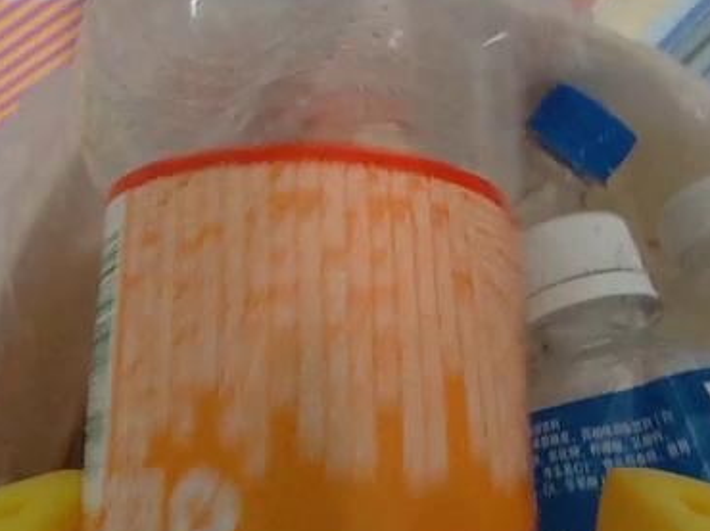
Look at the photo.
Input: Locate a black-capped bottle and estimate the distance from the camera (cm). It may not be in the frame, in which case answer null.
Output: null
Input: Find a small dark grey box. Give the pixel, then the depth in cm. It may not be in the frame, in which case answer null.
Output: null
Input: I want to know how far point column 146, row 388 is from the camera. In cm, please.
Output: 7.4 cm
Input: Where in the image do you see the orange-labelled bottle, and how far from the camera (in cm)? It may not be in the frame, in which case answer null.
Output: column 309, row 397, 7.1 cm
